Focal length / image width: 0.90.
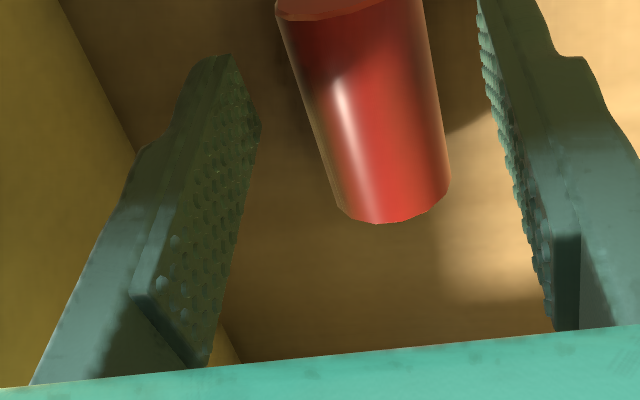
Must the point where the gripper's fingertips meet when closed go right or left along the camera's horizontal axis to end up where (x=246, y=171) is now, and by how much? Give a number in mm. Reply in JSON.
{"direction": "left", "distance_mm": 26}

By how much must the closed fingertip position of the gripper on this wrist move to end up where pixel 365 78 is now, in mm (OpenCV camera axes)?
(0, 11, -17)

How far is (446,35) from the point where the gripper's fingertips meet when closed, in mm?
26

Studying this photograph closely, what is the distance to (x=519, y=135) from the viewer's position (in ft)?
0.286

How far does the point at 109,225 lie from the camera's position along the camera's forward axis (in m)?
0.096

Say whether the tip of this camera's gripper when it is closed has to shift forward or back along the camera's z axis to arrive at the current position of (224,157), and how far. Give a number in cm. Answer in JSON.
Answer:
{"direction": "back", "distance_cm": 2.3}

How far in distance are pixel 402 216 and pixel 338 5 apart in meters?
0.056

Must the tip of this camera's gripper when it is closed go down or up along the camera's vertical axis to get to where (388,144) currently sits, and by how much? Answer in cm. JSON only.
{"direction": "down", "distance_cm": 2.4}

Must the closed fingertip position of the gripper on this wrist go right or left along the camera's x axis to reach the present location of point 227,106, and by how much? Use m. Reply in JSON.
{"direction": "left", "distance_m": 0.030}

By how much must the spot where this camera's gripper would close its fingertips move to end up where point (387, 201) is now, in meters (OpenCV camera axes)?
(0.007, 0.038, 0.004)

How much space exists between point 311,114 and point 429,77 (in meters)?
0.029

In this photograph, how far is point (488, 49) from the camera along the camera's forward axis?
114mm

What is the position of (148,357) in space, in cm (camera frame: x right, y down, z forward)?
(-2.6, 2.4, 8.7)

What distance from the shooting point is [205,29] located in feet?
0.509

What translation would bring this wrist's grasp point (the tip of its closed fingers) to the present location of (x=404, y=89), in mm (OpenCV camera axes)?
(9, 13, -13)

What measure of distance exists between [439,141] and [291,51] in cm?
4.3

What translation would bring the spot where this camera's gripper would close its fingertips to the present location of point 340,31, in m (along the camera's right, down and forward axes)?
(-0.005, 0.003, -0.023)

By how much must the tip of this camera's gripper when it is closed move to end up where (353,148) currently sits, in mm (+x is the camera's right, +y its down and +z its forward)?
(-2, 25, -5)

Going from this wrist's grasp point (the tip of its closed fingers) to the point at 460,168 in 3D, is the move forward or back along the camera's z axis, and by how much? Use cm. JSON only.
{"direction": "forward", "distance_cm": 3.5}

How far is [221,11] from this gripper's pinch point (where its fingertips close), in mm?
39
